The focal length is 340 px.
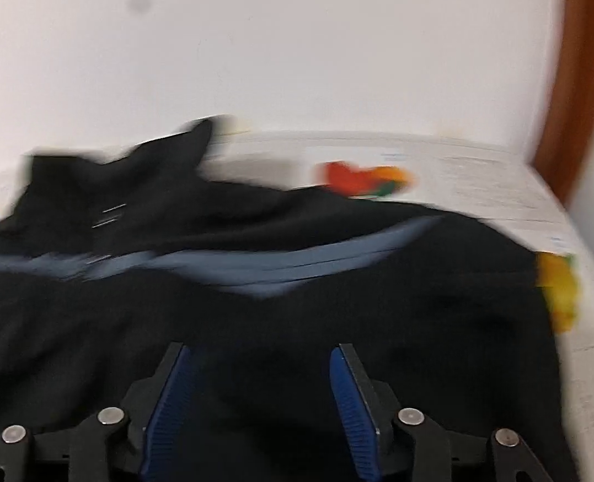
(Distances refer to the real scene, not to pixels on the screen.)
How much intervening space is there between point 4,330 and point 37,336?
31 mm

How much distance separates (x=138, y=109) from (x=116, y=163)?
0.070 metres

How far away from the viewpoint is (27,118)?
288mm

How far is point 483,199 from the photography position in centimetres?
26.6

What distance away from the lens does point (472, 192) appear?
273 mm

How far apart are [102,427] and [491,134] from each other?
0.419m

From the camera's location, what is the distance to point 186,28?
0.843 feet

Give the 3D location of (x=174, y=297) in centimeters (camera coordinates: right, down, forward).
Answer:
(-7.0, 3.2, 18.5)

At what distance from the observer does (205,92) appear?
0.310 meters

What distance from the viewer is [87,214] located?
0.268m

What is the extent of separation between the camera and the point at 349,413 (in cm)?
8.6

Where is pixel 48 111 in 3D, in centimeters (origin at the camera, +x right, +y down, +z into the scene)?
(-27.1, -15.3, 29.0)

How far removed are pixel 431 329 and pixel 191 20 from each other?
0.304 m

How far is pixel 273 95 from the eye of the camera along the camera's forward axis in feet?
1.043

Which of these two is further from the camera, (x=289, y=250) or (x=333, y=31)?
(x=333, y=31)

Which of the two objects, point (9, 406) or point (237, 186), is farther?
point (237, 186)

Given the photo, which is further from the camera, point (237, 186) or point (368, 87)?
point (368, 87)

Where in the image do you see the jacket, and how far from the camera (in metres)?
[253,308], 0.180 metres
